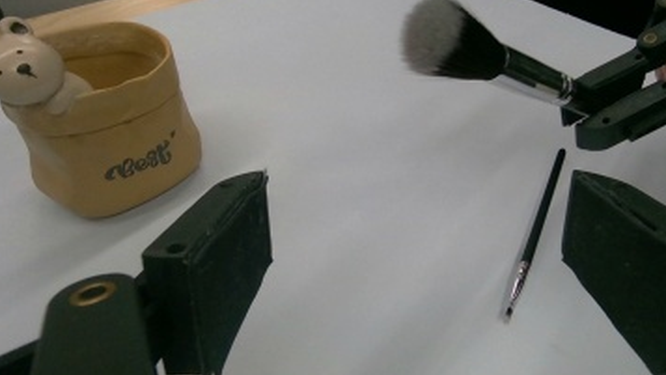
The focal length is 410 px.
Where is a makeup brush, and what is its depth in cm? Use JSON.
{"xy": [452, 49], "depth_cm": 11.4}
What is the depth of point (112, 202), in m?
0.213
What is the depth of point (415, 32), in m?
0.120
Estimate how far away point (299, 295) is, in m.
0.204
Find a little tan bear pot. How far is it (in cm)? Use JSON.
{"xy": [114, 148], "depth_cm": 19.7}
